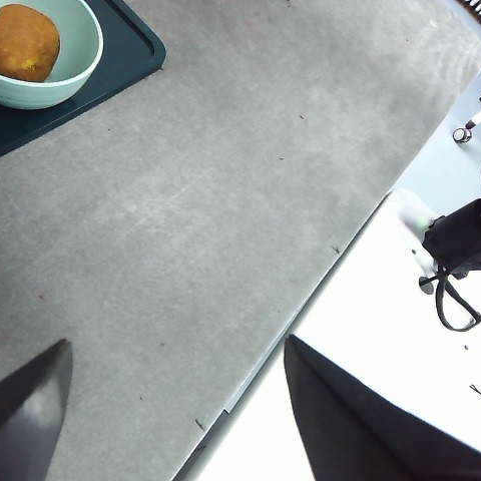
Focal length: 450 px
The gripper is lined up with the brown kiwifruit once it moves 12.0 centimeters left and 9.0 centimeters up.
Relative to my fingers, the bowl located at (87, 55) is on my left.
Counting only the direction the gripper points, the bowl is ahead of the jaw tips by 28.5 centimeters.
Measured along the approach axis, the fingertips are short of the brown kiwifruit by 25.7 centimeters.
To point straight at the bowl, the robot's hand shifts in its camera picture up.
